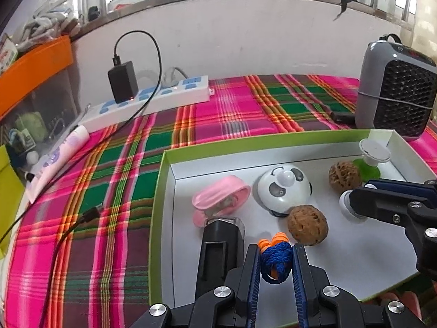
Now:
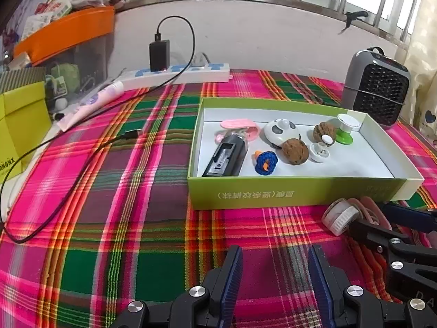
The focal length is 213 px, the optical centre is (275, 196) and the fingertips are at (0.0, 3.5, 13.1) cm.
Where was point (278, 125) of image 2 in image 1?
[278, 180]
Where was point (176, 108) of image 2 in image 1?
[143, 158]
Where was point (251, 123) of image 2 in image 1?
[239, 183]
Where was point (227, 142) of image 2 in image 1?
[214, 240]
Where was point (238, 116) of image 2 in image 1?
[221, 170]
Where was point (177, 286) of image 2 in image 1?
out of view
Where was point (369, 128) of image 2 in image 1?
[397, 150]
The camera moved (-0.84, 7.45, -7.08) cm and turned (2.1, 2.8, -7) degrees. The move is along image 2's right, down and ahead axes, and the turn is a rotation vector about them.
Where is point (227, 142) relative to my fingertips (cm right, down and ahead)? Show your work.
Match in image 1: (214, 240)
Lens distortion: small
With the camera's turn undone = (214, 240) rotated by (-2.1, -2.8, 7) degrees = (197, 240)
Disparity in y = 240 - 142 = 98 px
Pixels from centre = 240 - 196 = 44 px
Depth = (focal length * move down - pixels from centre * move ahead) / disparity = (213 * 7.45 - 44 * (-7.08)) / 98 = (1586.85 - (-311.52)) / 98 = 1898.37 / 98 = 19.4 cm
Right of the camera ≈ -4.5 cm
Down from the camera ≈ -5.1 cm
From the fingertips = (right, down, depth) - fingertips = (-4.5, -5.1, 19.4) - (0.0, 3.5, 13.1) = (-4.5, -8.6, 6.3) cm
Between the fingers? no
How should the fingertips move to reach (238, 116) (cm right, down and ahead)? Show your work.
Match in image 1: (221, 170)
Lens distortion: too large to triangulate
Estimated depth ≈ 25.5 cm
Right of the camera ≈ -4.6 cm
Down from the camera ≈ -10.1 cm
From the fingertips = (right, down, depth) - fingertips = (-4.6, -10.1, 25.5) - (0.0, 3.5, 13.1) = (-4.6, -13.6, 12.4) cm
Between the fingers? no
